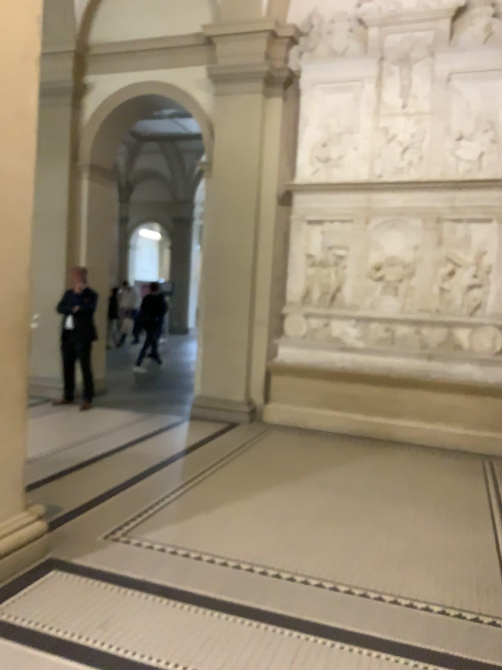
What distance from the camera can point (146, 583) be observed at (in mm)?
2945

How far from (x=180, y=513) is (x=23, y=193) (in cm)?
232

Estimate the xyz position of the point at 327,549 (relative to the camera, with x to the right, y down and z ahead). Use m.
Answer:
(0.46, 1.33, 3.48)

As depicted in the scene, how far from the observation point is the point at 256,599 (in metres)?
2.88

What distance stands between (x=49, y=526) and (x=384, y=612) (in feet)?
6.64

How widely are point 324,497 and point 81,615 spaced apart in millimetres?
2180

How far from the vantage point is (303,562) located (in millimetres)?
3295

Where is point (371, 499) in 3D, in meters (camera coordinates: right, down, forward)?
(0.92, 1.29, 4.36)

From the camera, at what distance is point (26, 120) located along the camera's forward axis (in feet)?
9.62

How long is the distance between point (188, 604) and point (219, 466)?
219 centimetres

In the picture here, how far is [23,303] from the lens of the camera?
3113 mm

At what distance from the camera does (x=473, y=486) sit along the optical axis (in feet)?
15.9

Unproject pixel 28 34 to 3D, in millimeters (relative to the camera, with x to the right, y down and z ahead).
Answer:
(-1163, -1556, 2945)

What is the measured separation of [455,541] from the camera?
3711 millimetres

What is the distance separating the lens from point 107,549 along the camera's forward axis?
3.32 m

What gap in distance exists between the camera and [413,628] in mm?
2705
